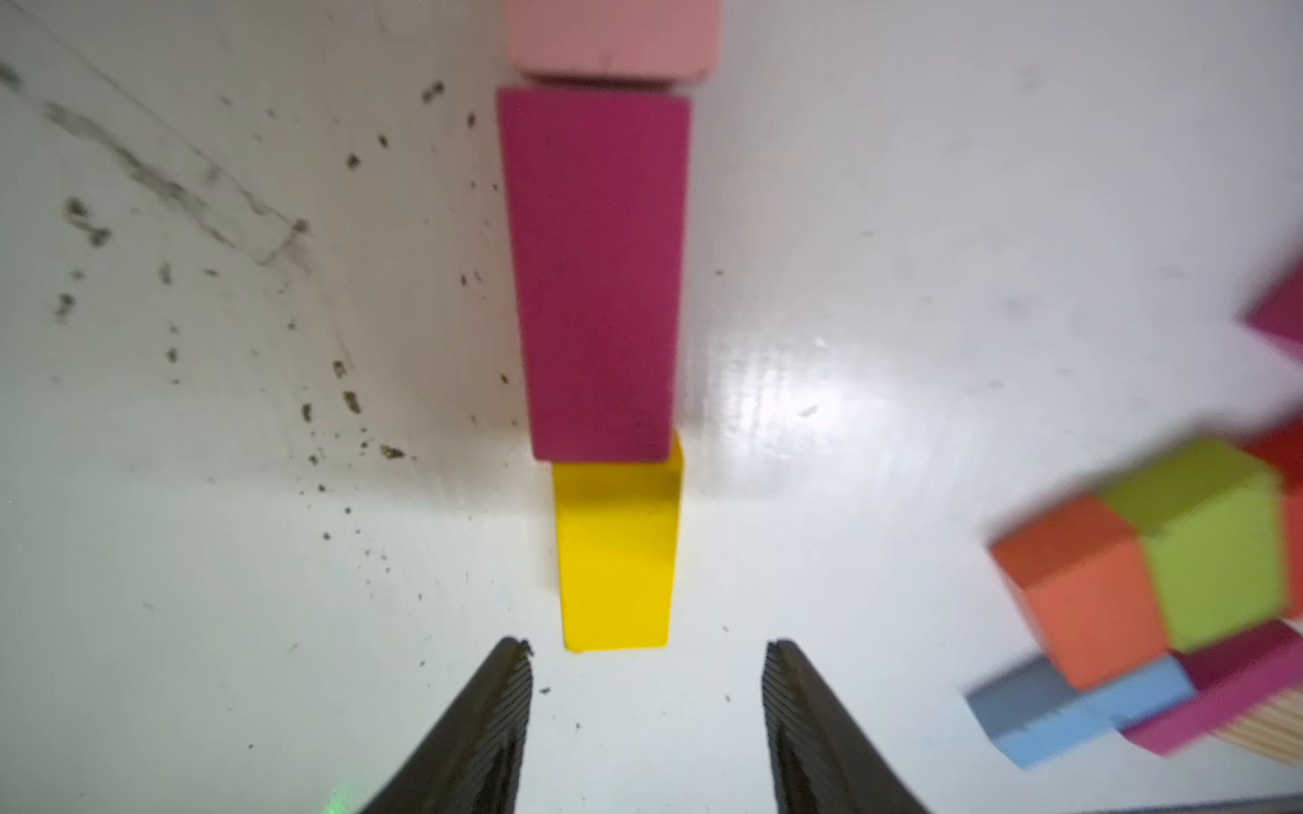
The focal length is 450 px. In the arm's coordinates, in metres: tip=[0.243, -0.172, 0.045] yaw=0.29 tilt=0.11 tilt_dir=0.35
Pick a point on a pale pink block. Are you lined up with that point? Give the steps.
Pale pink block: at (610, 35)
Going straight down, the gripper lands at: (641, 590)
Offset right in the image ~ -0.003 m
Offset up in the image ~ 0.102 m
Image right, in the arm's axes = (cos(yaw), sin(yaw)) = (cos(0.29), sin(0.29)) = (0.958, 0.286)
Image up, in the arm's axes = (-sin(yaw), cos(yaw)) = (-0.286, 0.958)
Move = offset right * image right + offset up * image up = -0.003 * (0.958, 0.286) + 0.102 * (-0.286, 0.958) = (-0.032, 0.097) m
Goal = tip + move = (0.243, -0.172) + (-0.032, 0.097) = (0.211, -0.075) m
Length of the move = sqrt((-0.032)**2 + 0.097**2) = 0.102 m
Lined up (within 0.02 m)? 0.102 >= 0.02, so no
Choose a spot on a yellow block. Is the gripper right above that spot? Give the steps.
Yellow block: at (614, 557)
Going straight down, the gripper lands at: (641, 590)
Offset right in the image ~ -0.006 m
Offset up in the image ~ 0.010 m
Image right, in the arm's axes = (cos(yaw), sin(yaw)) = (cos(0.29), sin(0.29)) = (0.958, 0.286)
Image up, in the arm's axes = (-sin(yaw), cos(yaw)) = (-0.286, 0.958)
Move = offset right * image right + offset up * image up = -0.006 * (0.958, 0.286) + 0.010 * (-0.286, 0.958) = (-0.009, 0.008) m
Goal = tip + move = (0.243, -0.172) + (-0.009, 0.008) = (0.234, -0.164) m
Length of the move = sqrt((-0.009)**2 + 0.008**2) = 0.012 m
Lined up (within 0.02 m)? 0.012 < 0.02, so yes
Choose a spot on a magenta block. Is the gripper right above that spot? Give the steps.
Magenta block: at (596, 276)
Going straight down, the gripper lands at: (641, 590)
Offset right in the image ~ -0.007 m
Offset up in the image ~ 0.071 m
Image right, in the arm's axes = (cos(yaw), sin(yaw)) = (cos(0.29), sin(0.29)) = (0.958, 0.286)
Image up, in the arm's axes = (-sin(yaw), cos(yaw)) = (-0.286, 0.958)
Move = offset right * image right + offset up * image up = -0.007 * (0.958, 0.286) + 0.071 * (-0.286, 0.958) = (-0.027, 0.066) m
Goal = tip + move = (0.243, -0.172) + (-0.027, 0.066) = (0.216, -0.106) m
Length of the move = sqrt((-0.027)**2 + 0.066**2) = 0.071 m
Lined up (within 0.02 m)? 0.071 >= 0.02, so no
